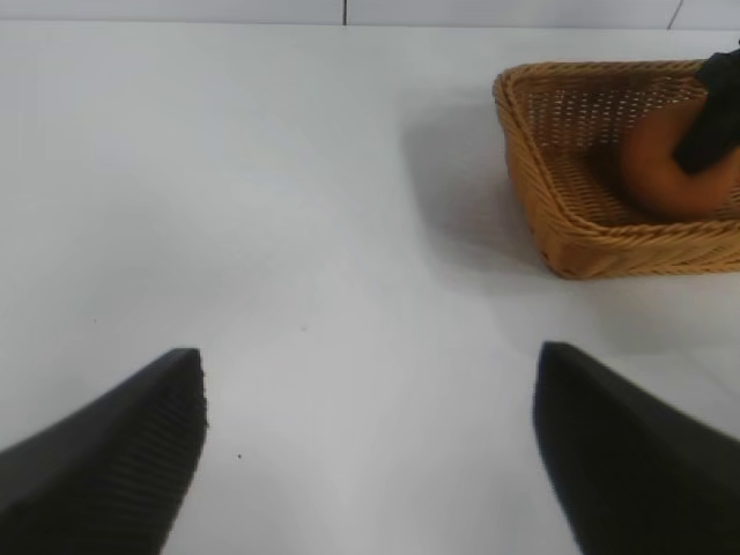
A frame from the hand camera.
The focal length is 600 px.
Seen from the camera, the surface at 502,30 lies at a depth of 0.716 meters.
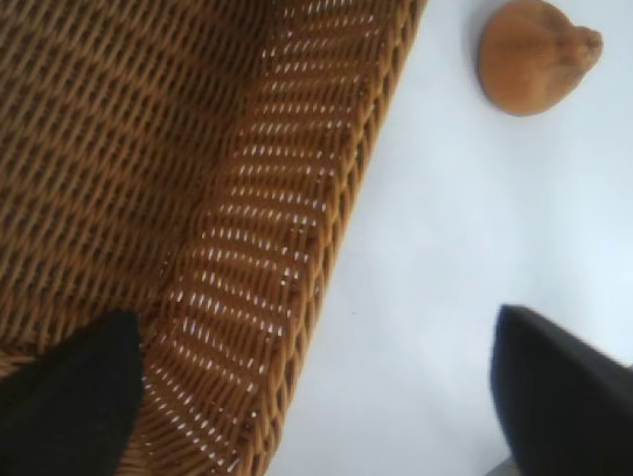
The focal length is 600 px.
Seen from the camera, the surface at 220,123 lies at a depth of 0.303 meters.
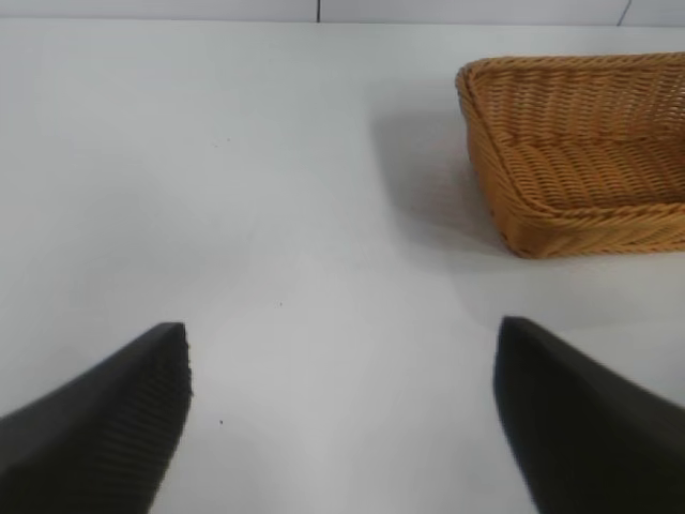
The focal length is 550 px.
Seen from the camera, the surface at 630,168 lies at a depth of 0.546 meters.
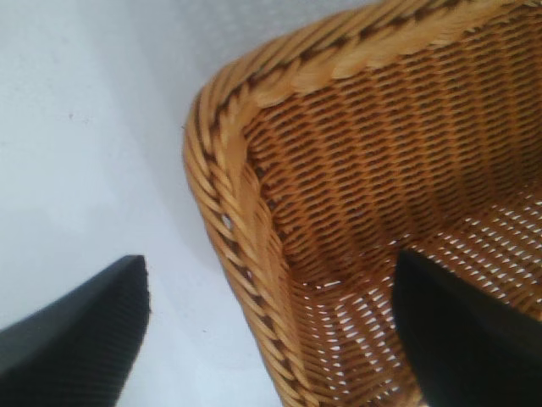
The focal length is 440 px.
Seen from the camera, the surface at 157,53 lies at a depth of 0.228 meters.
